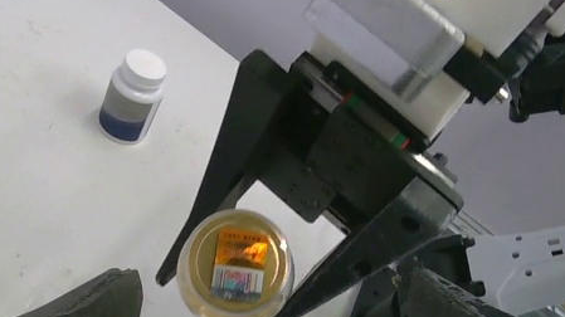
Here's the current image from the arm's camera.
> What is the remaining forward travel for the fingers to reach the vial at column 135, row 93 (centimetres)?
The vial at column 135, row 93: 29.4cm.
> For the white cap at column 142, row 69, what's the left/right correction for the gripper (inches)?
4.7in to the left to line up with the white cap at column 142, row 69.
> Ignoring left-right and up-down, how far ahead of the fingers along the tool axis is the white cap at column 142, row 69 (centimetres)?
About 30.4cm, forward only.
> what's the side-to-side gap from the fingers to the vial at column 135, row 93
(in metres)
Close to 0.128m to the left.
